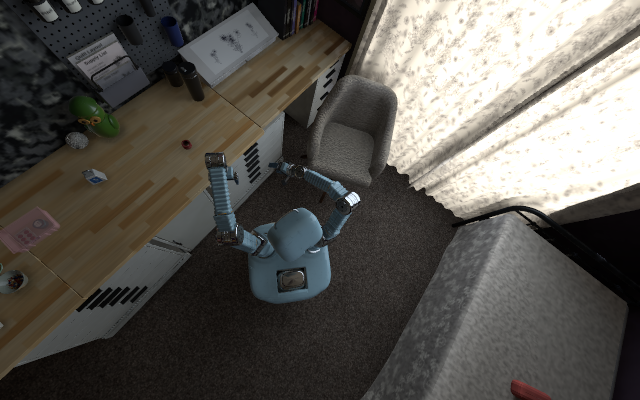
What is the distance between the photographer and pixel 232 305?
1.85m

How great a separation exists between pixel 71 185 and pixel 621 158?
278.7 cm

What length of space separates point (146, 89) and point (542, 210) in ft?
9.00

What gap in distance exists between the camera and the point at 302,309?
192.5 centimetres

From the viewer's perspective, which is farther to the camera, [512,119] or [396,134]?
[396,134]

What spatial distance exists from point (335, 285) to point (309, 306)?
10.37 inches

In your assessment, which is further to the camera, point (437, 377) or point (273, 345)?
point (273, 345)

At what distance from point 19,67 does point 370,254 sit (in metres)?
2.23

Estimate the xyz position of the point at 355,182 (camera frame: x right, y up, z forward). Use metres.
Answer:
(0.265, 0.130, 1.843)

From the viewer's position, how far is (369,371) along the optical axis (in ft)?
6.17

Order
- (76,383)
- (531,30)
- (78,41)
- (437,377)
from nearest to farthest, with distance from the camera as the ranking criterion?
(78,41)
(531,30)
(437,377)
(76,383)

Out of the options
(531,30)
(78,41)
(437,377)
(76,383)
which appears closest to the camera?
(78,41)

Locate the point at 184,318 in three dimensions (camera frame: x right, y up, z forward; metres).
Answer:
(-0.968, -0.847, 1.766)

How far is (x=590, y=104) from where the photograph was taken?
1.18 meters

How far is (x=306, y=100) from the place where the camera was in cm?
209.5

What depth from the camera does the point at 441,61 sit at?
1471 mm

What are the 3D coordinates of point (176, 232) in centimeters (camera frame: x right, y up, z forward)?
(-86.3, -19.5, 148.6)

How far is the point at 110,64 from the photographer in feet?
3.69

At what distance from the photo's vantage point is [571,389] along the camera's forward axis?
4.842 feet

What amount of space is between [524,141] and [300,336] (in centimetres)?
199.2

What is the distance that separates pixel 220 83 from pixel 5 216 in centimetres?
122.1

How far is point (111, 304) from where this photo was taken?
1365 millimetres

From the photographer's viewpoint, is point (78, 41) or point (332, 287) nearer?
point (78, 41)
